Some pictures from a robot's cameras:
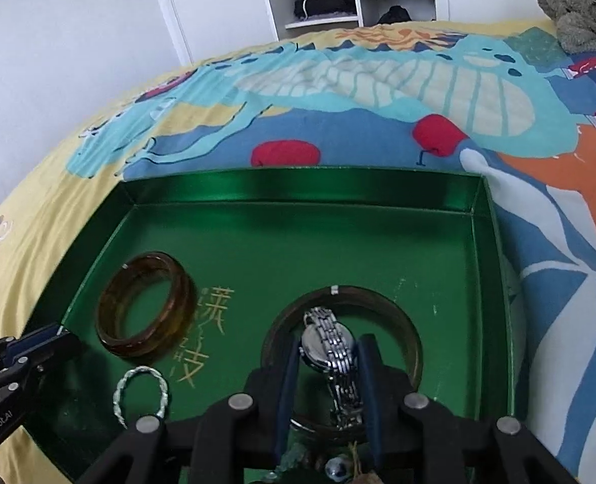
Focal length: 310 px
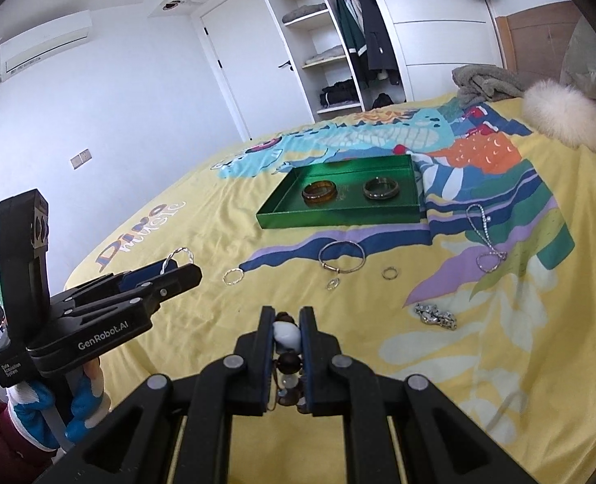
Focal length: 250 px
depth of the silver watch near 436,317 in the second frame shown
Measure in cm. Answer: 23.4
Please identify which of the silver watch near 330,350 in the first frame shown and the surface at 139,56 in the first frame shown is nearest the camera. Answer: silver watch near 330,350 in the first frame shown
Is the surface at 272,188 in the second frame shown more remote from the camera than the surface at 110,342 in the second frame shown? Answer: Yes
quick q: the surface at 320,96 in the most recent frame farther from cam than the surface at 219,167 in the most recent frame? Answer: Yes
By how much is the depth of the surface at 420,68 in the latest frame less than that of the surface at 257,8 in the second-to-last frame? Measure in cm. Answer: 43.3
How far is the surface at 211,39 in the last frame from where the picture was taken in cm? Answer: 193.1
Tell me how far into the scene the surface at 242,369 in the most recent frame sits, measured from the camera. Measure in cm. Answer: 7.0
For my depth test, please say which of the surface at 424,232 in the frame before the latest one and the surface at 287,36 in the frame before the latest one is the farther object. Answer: surface at 287,36 in the frame before the latest one
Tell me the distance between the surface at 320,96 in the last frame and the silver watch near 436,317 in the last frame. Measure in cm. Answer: 194.8
